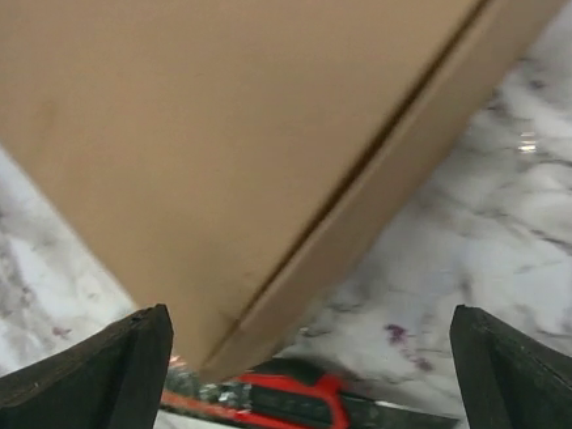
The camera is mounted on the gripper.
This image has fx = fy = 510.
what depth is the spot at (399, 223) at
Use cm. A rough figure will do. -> 20
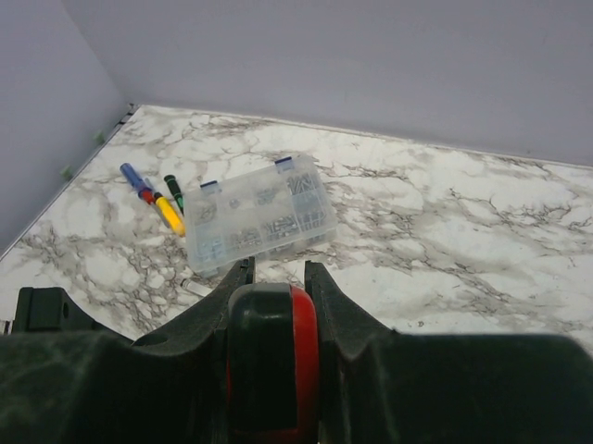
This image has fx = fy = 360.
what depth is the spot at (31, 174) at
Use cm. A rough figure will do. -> 66
